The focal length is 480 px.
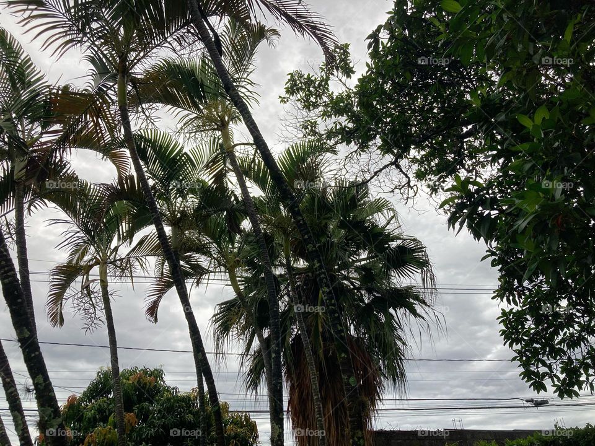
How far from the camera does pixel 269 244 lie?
894 centimetres

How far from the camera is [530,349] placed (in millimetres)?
5297

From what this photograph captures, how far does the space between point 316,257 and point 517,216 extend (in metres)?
1.94

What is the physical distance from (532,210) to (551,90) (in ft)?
7.09

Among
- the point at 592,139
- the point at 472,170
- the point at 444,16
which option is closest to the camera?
the point at 592,139

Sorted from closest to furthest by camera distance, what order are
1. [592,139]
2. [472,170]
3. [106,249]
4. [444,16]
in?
[592,139] → [444,16] → [472,170] → [106,249]

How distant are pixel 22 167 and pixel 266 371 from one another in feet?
15.1

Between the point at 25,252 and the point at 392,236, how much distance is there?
21.3 ft

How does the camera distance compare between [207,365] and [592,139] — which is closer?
[592,139]

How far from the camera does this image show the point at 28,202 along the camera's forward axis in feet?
22.9

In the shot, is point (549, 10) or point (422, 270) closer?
point (549, 10)

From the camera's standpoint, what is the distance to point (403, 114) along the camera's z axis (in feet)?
20.1

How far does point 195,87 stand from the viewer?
6906mm

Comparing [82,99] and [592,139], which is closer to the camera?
[592,139]

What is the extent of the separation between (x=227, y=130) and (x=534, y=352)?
5339 millimetres

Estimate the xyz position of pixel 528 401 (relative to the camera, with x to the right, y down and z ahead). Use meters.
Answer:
(7.89, 6.11, 16.44)

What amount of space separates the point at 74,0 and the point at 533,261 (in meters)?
5.45

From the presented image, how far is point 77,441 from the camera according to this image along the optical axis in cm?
928

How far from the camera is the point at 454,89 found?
617 centimetres

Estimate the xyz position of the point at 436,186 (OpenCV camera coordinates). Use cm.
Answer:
(190, -50, 657)

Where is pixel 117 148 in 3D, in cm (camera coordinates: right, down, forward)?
(-280, -115, 749)

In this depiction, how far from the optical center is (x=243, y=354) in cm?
965

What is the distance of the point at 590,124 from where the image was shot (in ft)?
10.2
